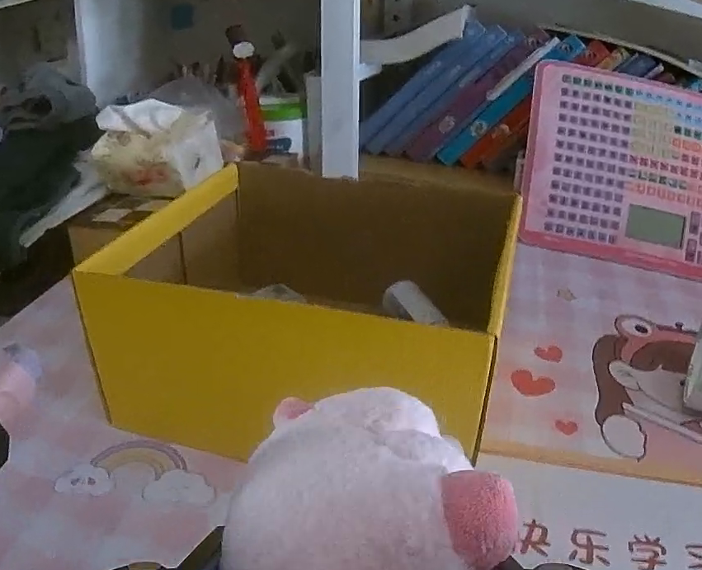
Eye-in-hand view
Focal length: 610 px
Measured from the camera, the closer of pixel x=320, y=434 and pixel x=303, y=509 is pixel x=303, y=509.
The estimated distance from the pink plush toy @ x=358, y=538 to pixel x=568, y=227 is 61.1 cm.
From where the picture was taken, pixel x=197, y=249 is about 46.5 cm away.
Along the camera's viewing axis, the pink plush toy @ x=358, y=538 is 9.9 cm out.
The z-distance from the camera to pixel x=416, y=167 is 76.3 cm.
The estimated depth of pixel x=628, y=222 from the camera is 63.4 cm.
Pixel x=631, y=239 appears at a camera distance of 63.4 cm.
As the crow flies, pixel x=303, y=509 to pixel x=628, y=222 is 62.6 cm.
